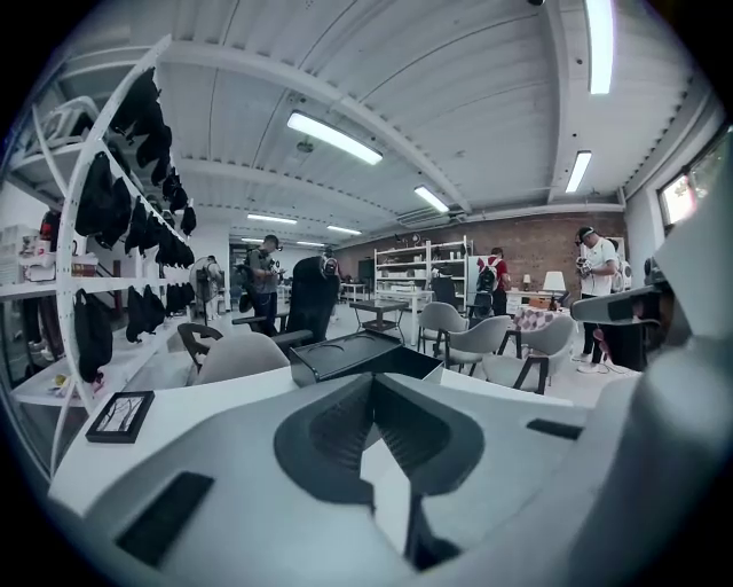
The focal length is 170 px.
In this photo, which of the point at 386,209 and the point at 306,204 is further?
the point at 386,209

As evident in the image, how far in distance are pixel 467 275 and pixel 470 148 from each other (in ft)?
8.669

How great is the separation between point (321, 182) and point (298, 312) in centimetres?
289.6

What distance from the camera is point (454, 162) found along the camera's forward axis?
2.213m

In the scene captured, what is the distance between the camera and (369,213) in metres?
4.181

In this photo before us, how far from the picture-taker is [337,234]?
506.1cm

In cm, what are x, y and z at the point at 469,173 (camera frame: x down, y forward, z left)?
(-206.3, 244.5, -175.9)

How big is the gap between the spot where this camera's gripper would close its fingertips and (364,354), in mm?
266

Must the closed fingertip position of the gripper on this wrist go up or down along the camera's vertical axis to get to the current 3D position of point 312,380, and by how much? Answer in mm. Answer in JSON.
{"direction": "down", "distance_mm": 107}

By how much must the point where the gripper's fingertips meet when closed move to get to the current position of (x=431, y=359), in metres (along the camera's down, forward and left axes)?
(0.103, 0.254, -0.133)

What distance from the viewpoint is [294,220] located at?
391.0cm

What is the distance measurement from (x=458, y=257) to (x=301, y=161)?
3.826 metres

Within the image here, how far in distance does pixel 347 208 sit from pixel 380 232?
1.477 m

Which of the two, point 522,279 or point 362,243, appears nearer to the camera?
point 522,279

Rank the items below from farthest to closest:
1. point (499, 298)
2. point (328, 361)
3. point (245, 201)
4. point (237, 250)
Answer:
point (237, 250), point (245, 201), point (499, 298), point (328, 361)

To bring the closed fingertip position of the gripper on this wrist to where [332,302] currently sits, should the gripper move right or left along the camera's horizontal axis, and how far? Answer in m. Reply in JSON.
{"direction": "left", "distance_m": 0.227}

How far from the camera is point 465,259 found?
3666mm

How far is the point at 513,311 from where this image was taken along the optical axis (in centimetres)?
314.0

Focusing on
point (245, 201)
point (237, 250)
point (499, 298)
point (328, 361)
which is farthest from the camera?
point (237, 250)

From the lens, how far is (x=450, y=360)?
1133 millimetres

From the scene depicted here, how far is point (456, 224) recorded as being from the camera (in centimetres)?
423.4

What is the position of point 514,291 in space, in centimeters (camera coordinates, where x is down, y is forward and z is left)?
(2.7, 314.1, -321.1)

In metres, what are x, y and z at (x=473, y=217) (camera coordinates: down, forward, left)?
(-1.836, 3.740, -2.609)

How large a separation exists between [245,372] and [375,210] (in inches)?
171.22

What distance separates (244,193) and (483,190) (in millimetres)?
4986

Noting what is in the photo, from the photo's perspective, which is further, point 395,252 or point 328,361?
point 395,252

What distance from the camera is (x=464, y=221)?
399.8cm
